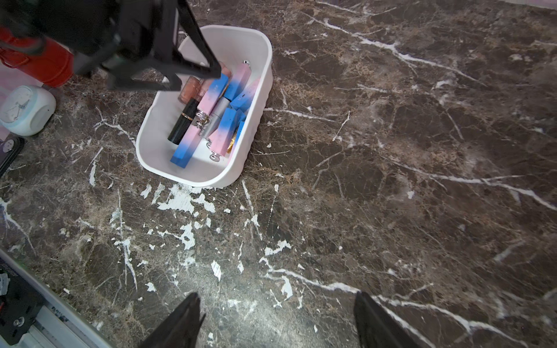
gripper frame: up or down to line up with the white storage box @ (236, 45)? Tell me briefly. Move the gripper up.
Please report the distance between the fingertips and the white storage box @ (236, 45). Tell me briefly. approx 36.5 cm
